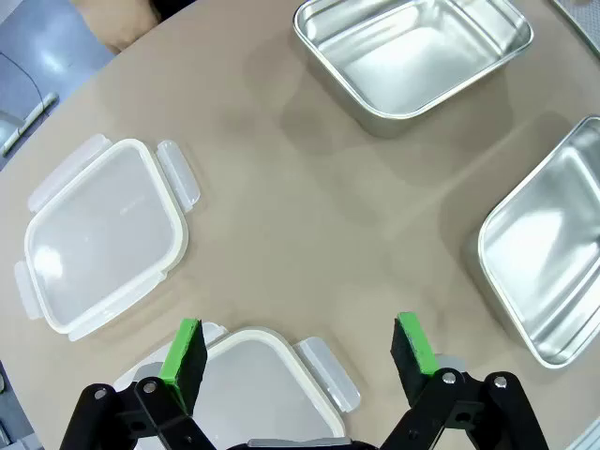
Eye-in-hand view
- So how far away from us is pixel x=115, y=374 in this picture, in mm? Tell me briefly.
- The range from the camera to pixel x=115, y=374 is 260 millimetres.
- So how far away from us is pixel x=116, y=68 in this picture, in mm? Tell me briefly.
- In this image, the depth of pixel x=116, y=68 is roughly 297 millimetres.
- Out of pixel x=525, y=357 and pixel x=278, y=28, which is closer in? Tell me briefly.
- Between pixel x=278, y=28 and pixel x=525, y=357, the nearer to the camera turns out to be pixel x=525, y=357.
